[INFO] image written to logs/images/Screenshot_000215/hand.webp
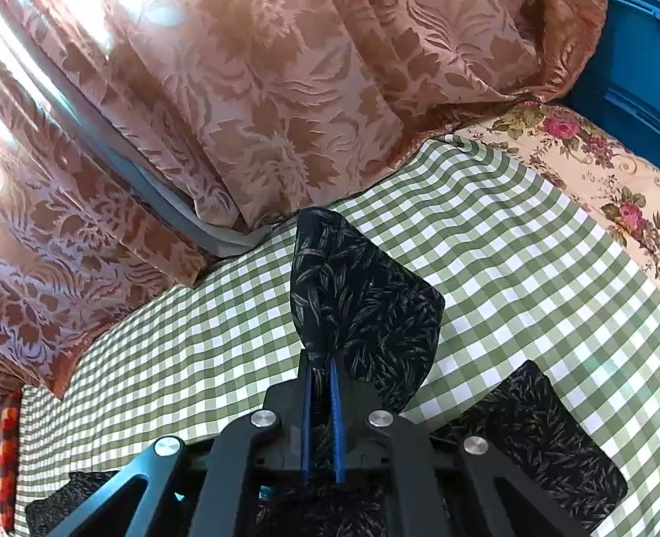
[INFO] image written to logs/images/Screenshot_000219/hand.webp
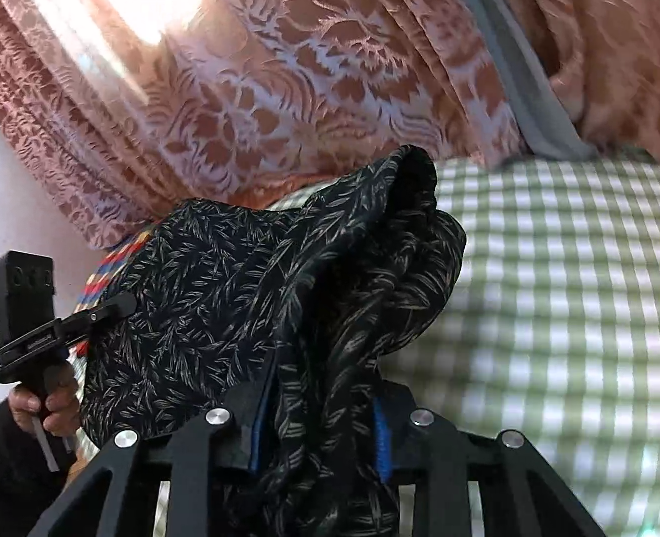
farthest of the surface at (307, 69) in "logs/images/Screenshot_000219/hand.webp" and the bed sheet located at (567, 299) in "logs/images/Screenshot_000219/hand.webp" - the surface at (307, 69) in "logs/images/Screenshot_000219/hand.webp"
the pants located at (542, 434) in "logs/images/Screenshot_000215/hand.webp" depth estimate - 166 millimeters
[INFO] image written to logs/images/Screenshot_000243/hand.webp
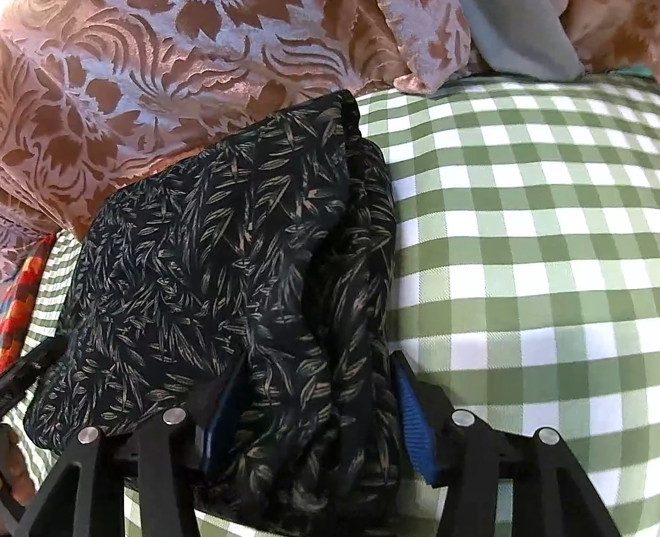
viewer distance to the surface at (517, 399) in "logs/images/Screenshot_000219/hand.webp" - 161 millimeters
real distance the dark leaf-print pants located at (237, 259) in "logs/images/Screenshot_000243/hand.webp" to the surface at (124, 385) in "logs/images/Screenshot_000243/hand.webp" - 84 millimeters
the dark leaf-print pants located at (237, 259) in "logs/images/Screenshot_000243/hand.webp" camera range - 123 millimeters
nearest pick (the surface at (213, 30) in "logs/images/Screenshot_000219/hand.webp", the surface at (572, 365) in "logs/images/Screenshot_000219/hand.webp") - the surface at (572, 365) in "logs/images/Screenshot_000219/hand.webp"
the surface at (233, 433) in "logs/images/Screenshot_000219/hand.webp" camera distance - 72 millimeters
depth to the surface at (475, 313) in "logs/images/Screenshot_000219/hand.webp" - 218 millimeters
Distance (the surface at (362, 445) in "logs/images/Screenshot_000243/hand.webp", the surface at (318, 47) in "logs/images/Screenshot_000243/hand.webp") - 283 millimeters
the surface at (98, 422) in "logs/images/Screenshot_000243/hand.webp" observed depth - 106 millimeters
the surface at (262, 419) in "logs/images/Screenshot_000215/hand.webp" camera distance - 76 millimeters
